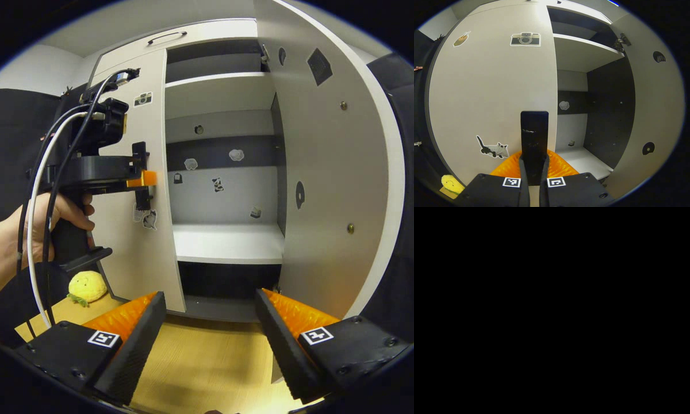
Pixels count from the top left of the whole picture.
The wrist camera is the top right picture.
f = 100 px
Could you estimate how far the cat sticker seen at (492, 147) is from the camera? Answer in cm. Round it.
About 12 cm from the camera.
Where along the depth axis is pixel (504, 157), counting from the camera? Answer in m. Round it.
That's 0.13 m.
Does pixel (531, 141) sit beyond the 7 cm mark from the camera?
yes
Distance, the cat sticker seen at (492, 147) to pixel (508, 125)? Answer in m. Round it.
I'd say 0.05 m.
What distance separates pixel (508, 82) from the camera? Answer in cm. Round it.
Around 13 cm.
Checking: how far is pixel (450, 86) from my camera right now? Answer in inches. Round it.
Looks like 4 in.
